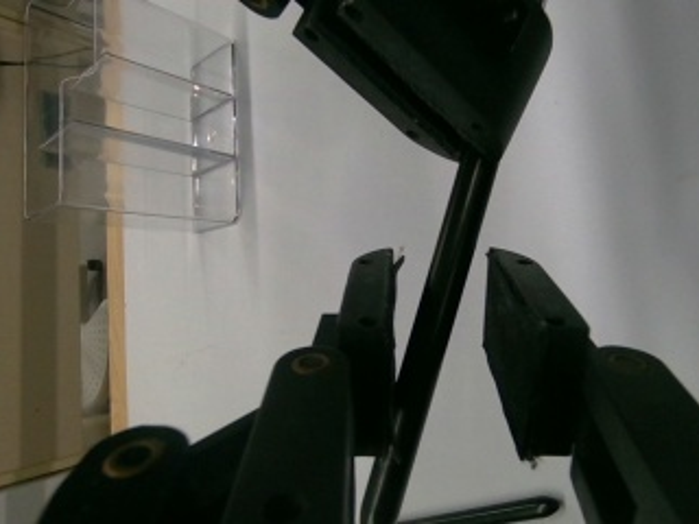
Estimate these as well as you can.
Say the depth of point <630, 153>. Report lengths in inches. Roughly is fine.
Approx. 6 in.

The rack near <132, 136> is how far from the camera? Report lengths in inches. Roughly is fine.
Approx. 11 in.

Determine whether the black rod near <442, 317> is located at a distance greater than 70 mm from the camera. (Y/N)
Y.

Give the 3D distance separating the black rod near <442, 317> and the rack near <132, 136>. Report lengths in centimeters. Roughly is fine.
Approx. 24 cm.

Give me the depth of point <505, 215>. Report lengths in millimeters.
Approx. 188 mm.

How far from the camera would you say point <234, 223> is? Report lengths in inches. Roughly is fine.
Approx. 13 in.

